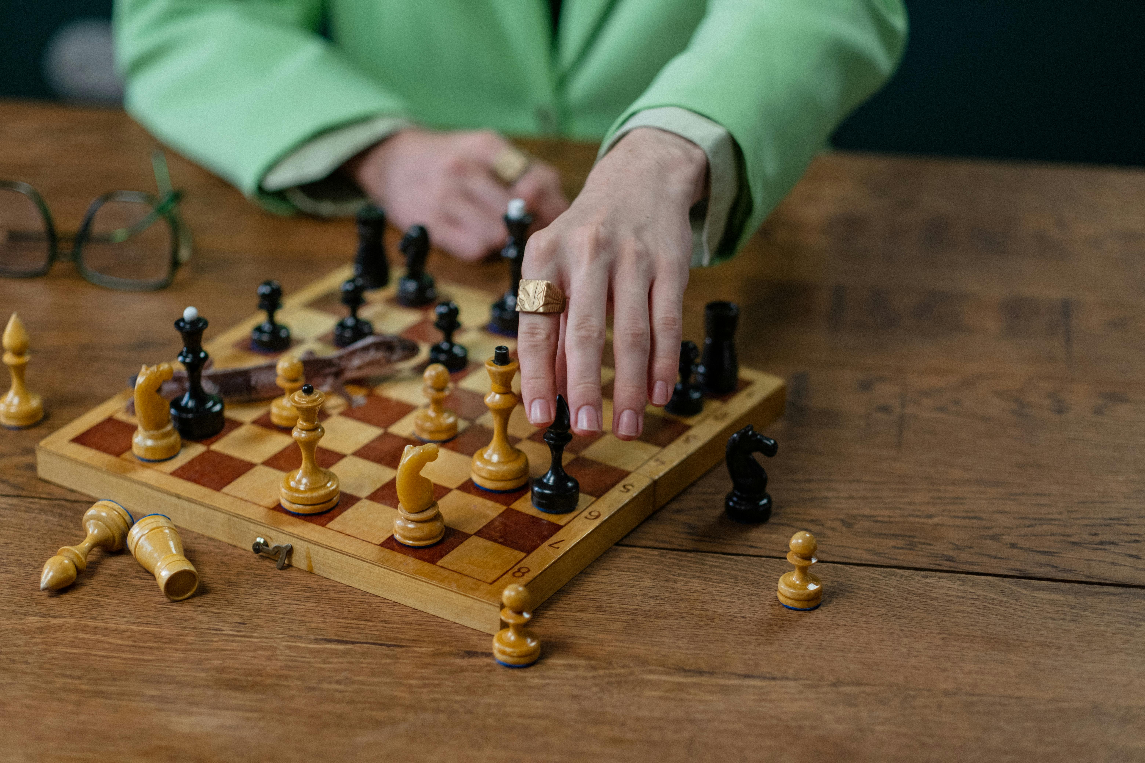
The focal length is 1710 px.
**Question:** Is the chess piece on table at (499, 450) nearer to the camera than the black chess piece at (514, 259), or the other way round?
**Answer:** Of the black chess piece at (514, 259) and the chess piece on table at (499, 450), the shallower in depth is the chess piece on table.

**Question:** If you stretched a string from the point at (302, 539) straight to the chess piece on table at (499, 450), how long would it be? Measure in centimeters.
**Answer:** Going straight from the point at (302, 539) to the chess piece on table at (499, 450) covers 10.3 centimeters.

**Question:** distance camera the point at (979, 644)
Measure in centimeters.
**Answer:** Looking through the camera, the point at (979, 644) is about 71.4 centimeters away.

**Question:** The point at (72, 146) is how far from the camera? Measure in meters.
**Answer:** The point at (72, 146) lies at roughly 1.247 meters from the camera.

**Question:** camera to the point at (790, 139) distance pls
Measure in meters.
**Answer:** The point at (790, 139) appears at a camera distance of 0.994 meters.

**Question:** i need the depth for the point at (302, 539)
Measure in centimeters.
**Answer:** The estimated depth of the point at (302, 539) from the camera is 74.8 centimeters.

